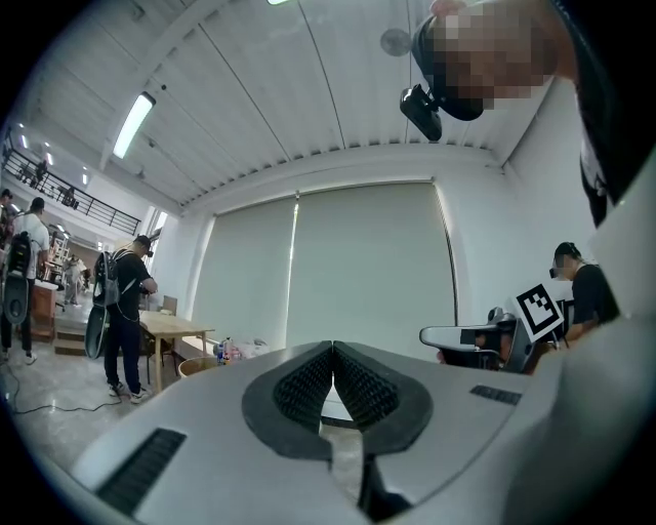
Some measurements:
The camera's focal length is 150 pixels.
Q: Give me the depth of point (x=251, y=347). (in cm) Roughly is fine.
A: around 153 centimetres
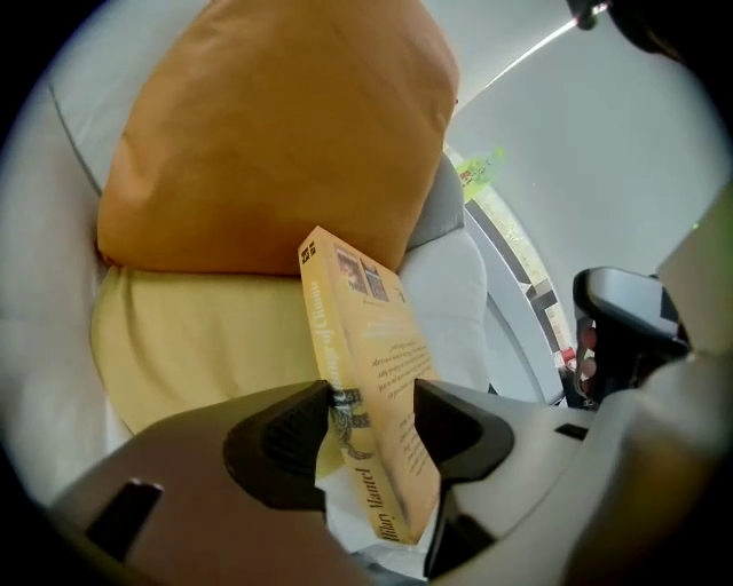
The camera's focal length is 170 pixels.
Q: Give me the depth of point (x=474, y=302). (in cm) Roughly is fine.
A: around 32 centimetres
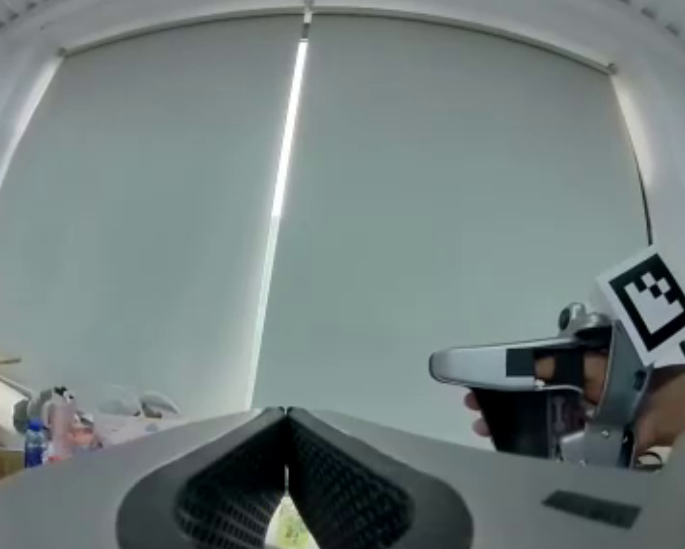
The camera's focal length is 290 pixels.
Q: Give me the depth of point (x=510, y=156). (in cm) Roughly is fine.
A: around 107 centimetres
